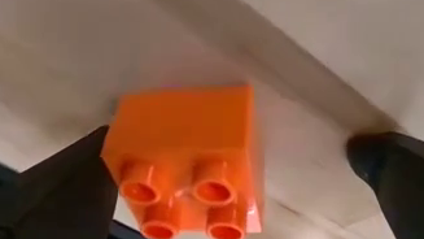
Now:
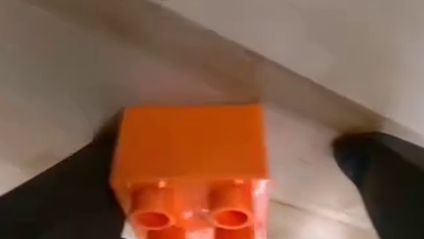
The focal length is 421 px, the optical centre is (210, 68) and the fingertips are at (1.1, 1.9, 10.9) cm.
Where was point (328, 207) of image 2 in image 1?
[332, 220]
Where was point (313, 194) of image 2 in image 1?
[320, 203]
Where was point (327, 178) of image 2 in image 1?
[336, 186]
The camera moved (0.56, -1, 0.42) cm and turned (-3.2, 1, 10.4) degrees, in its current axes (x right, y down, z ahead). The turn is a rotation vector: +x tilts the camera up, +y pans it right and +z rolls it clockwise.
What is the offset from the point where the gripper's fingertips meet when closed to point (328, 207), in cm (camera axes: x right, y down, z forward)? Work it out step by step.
Same point in image 1: (332, 220)
Lens distortion: small
Corrected for the turn = (332, 220) rotated by (3.2, -1, -10.4) degrees = (345, 170)
Disparity in y = 170 - 207 = -37 px
Pixels from centre = 170 - 68 = 102 px
Depth = (focal length × move down - pixels from centre × move ahead) / disparity = (421 × (-1) - 102 × 0.42) / (-37) = (-421 - 42.84) / (-37) = -463.84 / (-37) = 12.5 cm
Right of the camera = (x - centre x) × depth / focal length = (328 - 210) × 12.5 / 421 = 3.5 cm
Down from the camera = (y - centre y) × depth / focal length = (207 - 68) × 12.5 / 421 = 4.1 cm
From the fingertips = (right, down, depth) - fingertips = (3.5, 4.1, 12.5) - (1.1, 1.9, 10.9) = (2.4, 2.2, 1.6) cm
Between the fingers? no
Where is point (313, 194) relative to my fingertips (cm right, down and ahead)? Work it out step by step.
Same point in image 1: (320, 203)
Lens distortion: small
Corrected for the turn = (320, 203) rotated by (3.2, -1, -10.4) degrees = (331, 156)
Disparity in y = 156 - 194 = -38 px
Pixels from centre = 156 - 68 = 88 px
Depth = (focal length × move down - pixels from centre × move ahead) / disparity = (421 × (-1) - 88 × 0.42) / (-38) = (-421 - 36.96) / (-38) = -457.96 / (-38) = 12.1 cm
Right of the camera = (x - centre x) × depth / focal length = (313 - 210) × 12.1 / 421 = 3.0 cm
Down from the camera = (y - centre y) × depth / focal length = (194 - 68) × 12.1 / 421 = 3.6 cm
From the fingertips = (right, down, depth) - fingertips = (3.0, 3.6, 12.1) - (1.1, 1.9, 10.9) = (1.9, 1.7, 1.2) cm
Between the fingers? no
